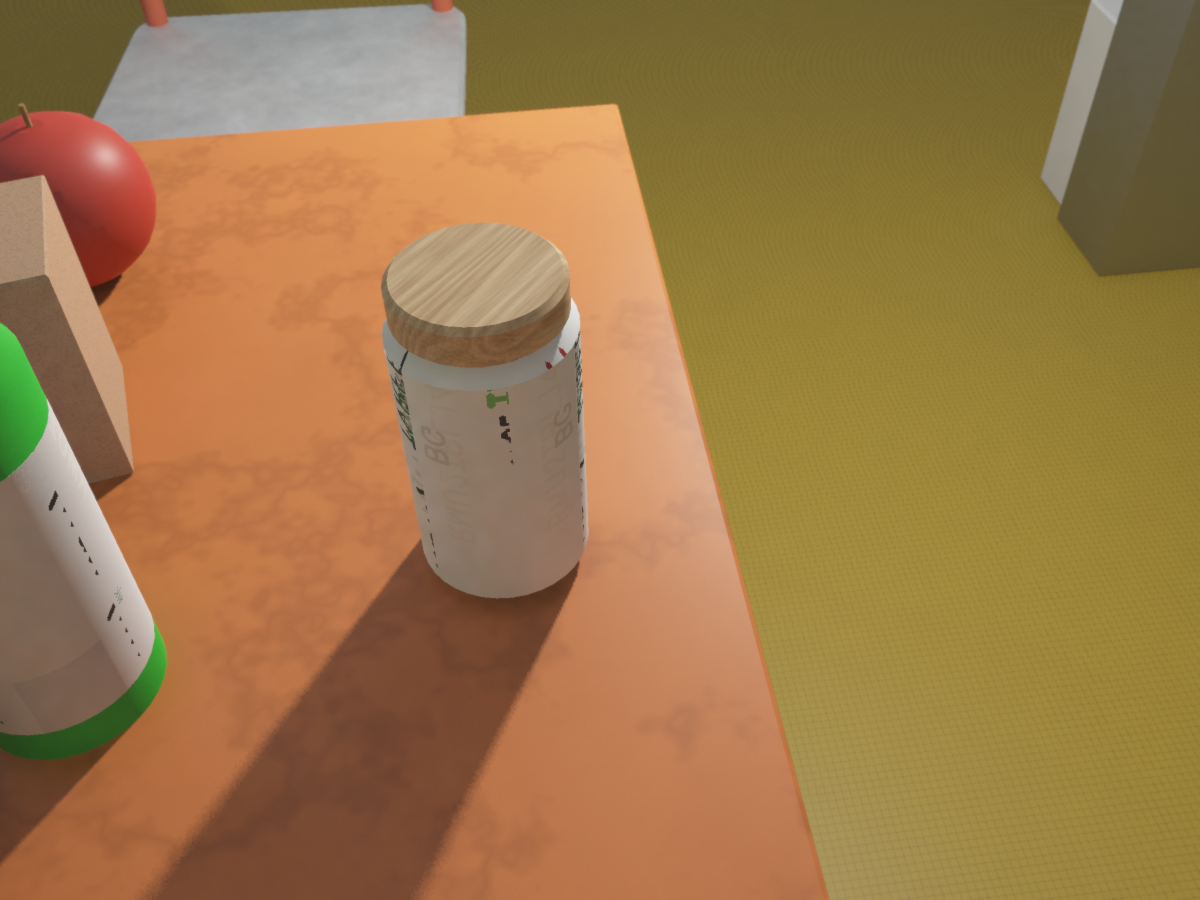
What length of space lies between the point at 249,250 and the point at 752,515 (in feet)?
3.369

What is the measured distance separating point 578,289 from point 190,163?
0.244 m

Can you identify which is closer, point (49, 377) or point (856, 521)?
point (49, 377)

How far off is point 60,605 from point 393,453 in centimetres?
15.7

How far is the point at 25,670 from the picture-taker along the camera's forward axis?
1.102 feet

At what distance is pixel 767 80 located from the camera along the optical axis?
235.1 cm

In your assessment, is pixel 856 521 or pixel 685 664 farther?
pixel 856 521

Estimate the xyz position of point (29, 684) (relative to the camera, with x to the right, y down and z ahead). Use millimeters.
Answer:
(-169, 69, 340)

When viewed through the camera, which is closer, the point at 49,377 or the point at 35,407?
the point at 35,407

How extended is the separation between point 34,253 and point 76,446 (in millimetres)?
78

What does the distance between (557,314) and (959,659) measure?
1129 mm

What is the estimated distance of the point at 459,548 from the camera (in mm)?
388

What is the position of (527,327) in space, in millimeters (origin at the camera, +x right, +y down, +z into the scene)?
(-21, -35, 328)

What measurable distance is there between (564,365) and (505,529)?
0.209ft

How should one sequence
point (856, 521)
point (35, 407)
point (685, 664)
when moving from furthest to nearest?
1. point (856, 521)
2. point (685, 664)
3. point (35, 407)

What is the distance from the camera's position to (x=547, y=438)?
358 millimetres

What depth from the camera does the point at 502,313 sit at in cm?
32.8

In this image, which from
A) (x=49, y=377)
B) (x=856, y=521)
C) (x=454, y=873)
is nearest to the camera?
(x=454, y=873)

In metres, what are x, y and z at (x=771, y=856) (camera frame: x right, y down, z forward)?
(0.051, 0.120, 0.340)

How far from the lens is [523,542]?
0.384 metres

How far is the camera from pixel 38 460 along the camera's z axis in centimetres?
30.7

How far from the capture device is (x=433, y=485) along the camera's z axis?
14.60 inches

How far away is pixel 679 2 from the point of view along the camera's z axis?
2.623 metres
